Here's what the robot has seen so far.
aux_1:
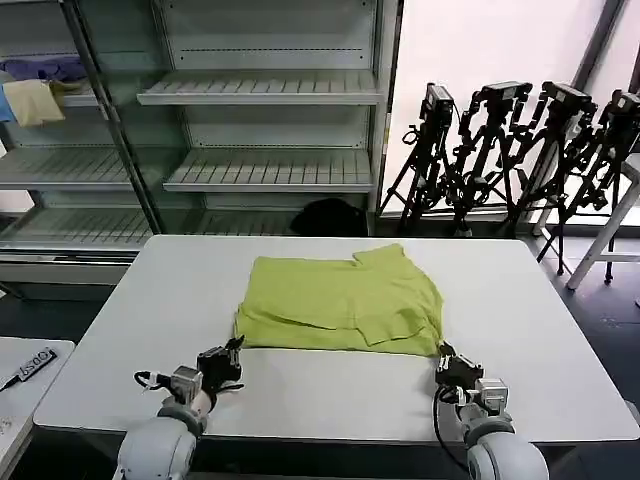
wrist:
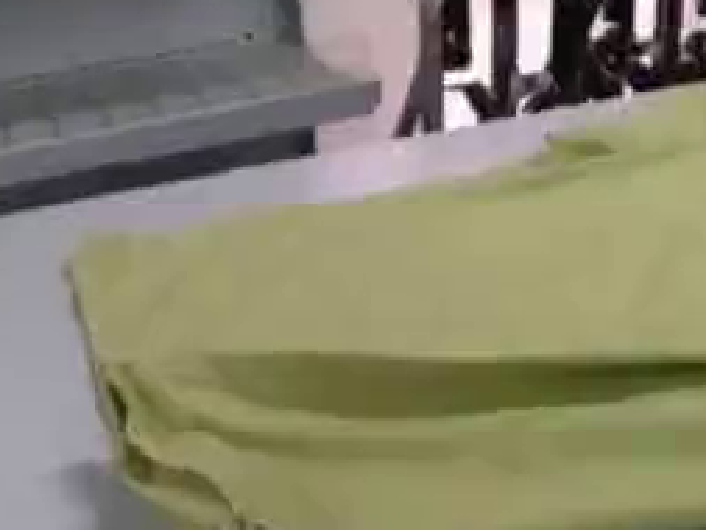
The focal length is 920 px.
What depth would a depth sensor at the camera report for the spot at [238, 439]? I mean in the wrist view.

29 centimeters

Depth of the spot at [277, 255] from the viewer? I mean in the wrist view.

43 centimeters

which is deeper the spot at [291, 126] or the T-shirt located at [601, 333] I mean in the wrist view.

the spot at [291, 126]

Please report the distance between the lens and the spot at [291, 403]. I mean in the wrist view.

32 centimeters

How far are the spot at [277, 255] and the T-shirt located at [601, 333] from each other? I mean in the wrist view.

15 centimeters

